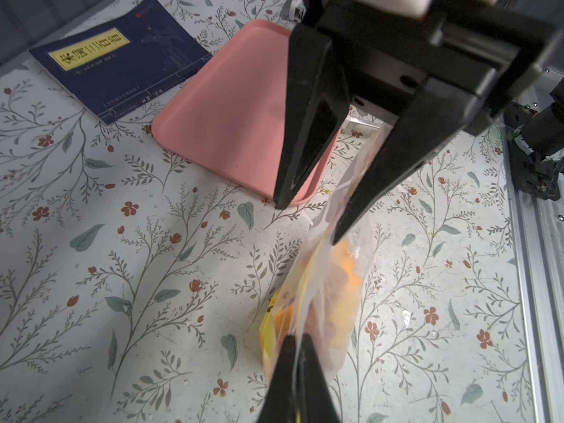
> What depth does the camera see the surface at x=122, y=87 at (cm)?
approx. 32.8 centimeters
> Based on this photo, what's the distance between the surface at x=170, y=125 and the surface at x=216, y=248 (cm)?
approx. 17.1 centimeters
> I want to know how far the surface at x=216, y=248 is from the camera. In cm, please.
approx. 26.0 centimeters
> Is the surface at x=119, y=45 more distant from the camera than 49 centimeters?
no
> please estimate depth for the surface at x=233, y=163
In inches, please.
approx. 12.0 inches
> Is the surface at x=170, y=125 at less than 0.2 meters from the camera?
no
